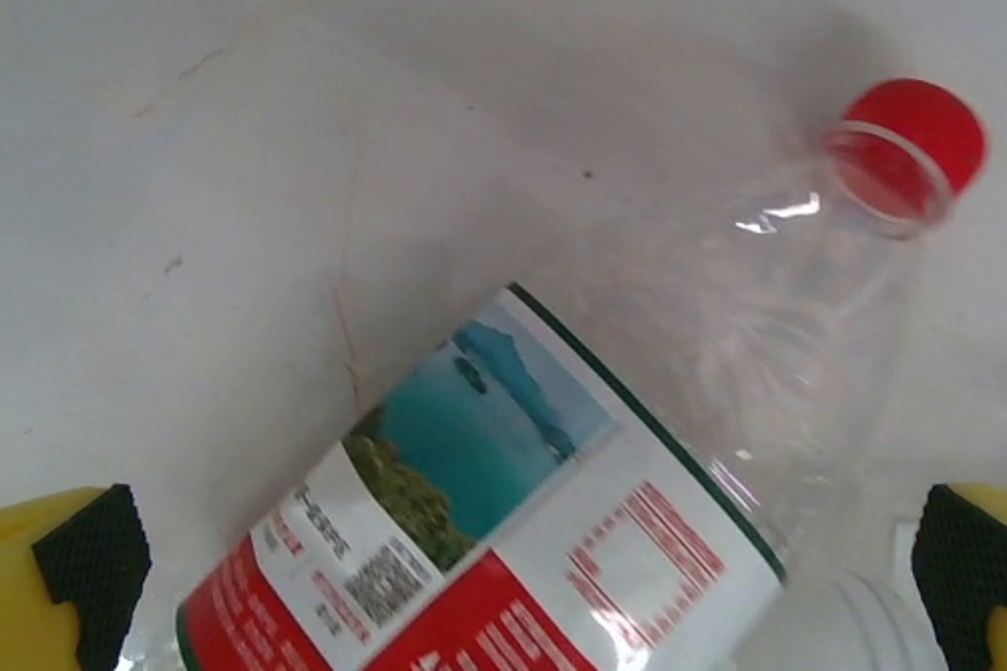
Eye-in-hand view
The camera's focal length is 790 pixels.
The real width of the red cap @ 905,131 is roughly 3.0 cm.
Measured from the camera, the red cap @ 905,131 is 16.9 cm away.
